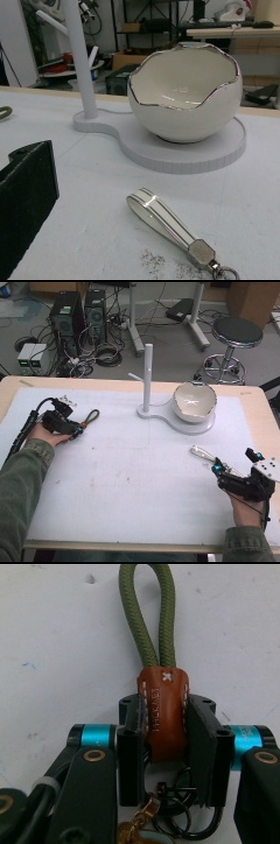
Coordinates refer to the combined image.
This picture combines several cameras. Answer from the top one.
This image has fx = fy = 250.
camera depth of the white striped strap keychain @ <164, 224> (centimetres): 20.1
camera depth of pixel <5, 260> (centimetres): 6.4
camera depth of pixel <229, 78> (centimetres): 30.1
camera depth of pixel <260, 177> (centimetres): 26.1
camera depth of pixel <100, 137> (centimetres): 36.3
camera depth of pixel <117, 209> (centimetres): 23.8
